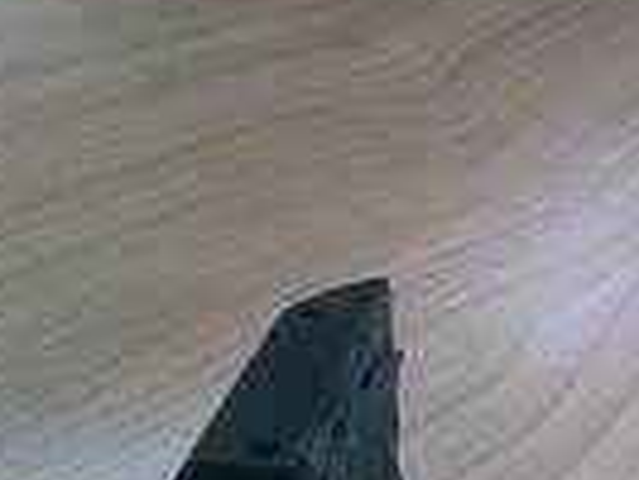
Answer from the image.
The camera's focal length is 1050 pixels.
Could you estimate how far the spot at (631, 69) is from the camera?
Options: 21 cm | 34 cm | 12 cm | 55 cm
21 cm
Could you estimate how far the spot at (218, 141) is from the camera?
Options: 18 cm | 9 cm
18 cm
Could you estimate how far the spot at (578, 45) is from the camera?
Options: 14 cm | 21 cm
21 cm
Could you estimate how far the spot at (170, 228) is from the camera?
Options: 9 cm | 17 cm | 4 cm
17 cm
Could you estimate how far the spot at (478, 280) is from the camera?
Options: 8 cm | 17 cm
17 cm
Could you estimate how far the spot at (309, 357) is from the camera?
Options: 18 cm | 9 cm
9 cm
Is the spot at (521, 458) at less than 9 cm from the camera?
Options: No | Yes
No
